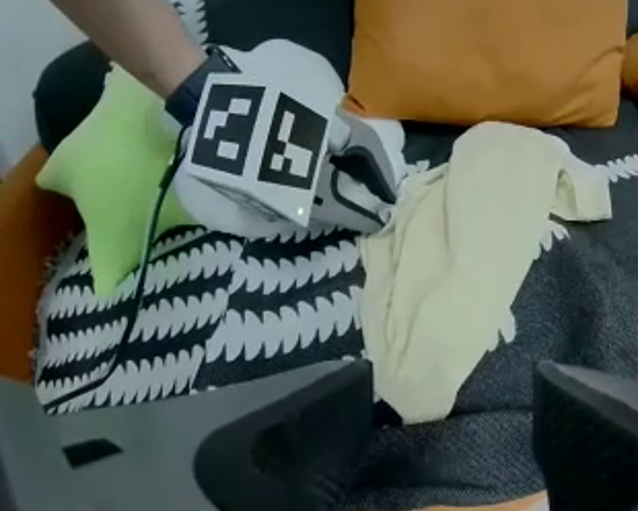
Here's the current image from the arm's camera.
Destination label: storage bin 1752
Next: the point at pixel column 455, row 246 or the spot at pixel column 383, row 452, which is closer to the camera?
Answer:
The spot at pixel column 383, row 452.
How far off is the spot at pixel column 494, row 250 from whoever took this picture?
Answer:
0.284 m.
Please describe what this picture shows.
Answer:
A hand-held gripper bearing black-and-white square markers is held by a person's arm near a pale yellow cloth on a dark sofa with cushions and a patterned black-and-white throw, while dark gripper jaws appear at the bottom edge.
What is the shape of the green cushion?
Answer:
The green cushion is shaped like a star.
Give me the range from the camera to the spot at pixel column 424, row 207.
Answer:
0.344 m.
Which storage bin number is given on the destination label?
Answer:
Storage bin 1752.
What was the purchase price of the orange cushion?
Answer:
The price of the orange cushion cannot be determined from the photo.
